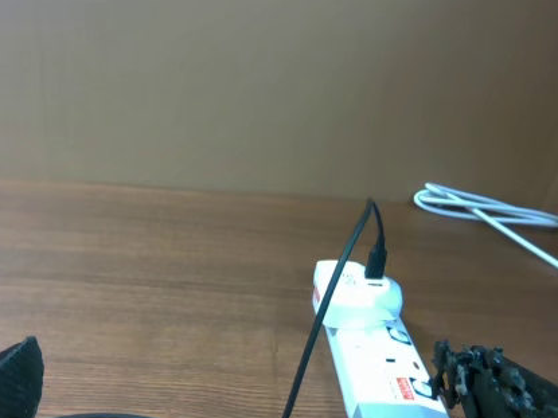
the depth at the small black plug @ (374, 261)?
Roughly 36.2 centimeters.
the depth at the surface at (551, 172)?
Roughly 67.6 centimeters.
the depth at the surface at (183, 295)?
Roughly 40.7 centimeters.
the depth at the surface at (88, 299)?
Roughly 38.3 centimeters.
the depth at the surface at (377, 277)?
Roughly 36.6 centimeters.
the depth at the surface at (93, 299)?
Roughly 38.3 centimeters.
